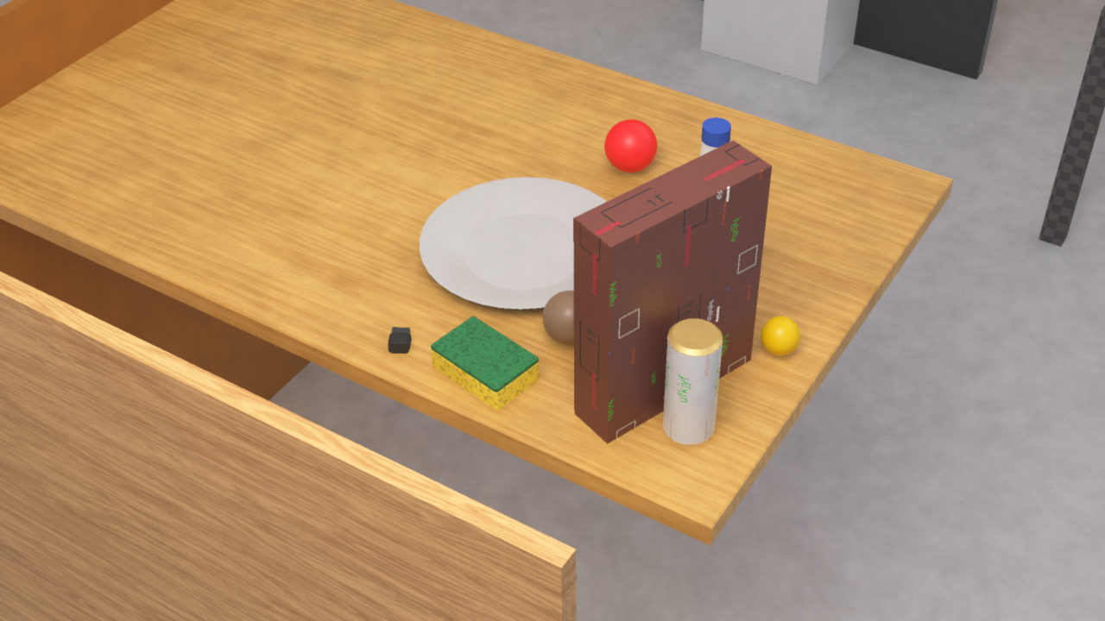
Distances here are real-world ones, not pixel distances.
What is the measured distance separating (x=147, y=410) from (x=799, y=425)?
1.665 metres

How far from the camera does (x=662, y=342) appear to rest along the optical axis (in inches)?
55.87

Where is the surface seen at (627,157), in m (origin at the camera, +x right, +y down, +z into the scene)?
(0.092, -0.190, 1.762)

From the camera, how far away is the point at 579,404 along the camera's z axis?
4.820 ft

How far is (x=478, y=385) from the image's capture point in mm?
1492

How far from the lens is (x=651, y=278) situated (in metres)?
1.348

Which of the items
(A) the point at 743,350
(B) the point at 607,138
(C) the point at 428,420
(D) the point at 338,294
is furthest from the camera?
(C) the point at 428,420

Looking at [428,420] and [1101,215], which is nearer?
[428,420]

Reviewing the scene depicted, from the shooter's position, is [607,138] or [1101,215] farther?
[1101,215]

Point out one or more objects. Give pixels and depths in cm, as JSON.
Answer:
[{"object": "box", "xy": [665, 280], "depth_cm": 136.4}]

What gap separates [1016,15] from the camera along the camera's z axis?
3778 mm

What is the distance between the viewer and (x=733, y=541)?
2473mm

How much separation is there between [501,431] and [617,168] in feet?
1.497

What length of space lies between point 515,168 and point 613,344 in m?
0.506

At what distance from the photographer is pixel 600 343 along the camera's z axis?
137.7 centimetres

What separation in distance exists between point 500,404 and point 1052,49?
265.1cm

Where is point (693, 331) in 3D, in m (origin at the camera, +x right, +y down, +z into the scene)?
(0.137, 0.021, 1.384)

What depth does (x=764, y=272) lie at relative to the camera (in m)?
1.656
